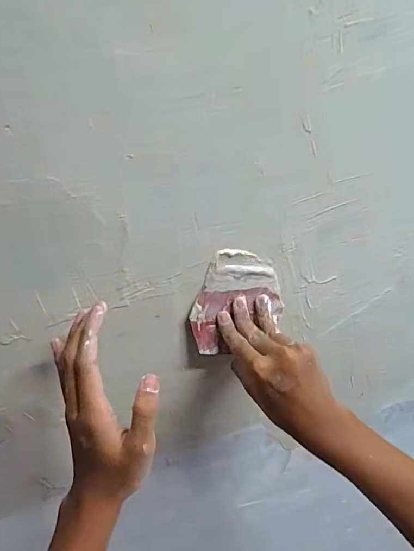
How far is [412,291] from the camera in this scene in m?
0.519

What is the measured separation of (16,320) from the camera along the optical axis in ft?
1.239

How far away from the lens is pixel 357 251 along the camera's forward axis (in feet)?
1.517

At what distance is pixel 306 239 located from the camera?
435mm

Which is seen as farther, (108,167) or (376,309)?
(376,309)

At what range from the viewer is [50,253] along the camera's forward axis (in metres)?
0.364

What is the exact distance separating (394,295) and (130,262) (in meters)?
0.320

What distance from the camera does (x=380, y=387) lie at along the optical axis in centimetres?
58.1

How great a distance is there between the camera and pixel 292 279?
44.9cm

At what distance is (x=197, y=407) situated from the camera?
490 mm

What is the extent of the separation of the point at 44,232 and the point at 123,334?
127 millimetres

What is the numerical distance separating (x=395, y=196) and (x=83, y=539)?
433 millimetres

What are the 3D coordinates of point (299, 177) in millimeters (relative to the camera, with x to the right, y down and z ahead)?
(86, -85, 407)

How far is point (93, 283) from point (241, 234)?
146mm

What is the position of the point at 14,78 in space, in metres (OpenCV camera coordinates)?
(-0.130, -0.128, 0.306)

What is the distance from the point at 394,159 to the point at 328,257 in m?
0.111

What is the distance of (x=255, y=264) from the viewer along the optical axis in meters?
0.433

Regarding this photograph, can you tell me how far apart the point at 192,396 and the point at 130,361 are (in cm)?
9.1

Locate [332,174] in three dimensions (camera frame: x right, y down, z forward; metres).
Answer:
(0.117, -0.088, 0.410)
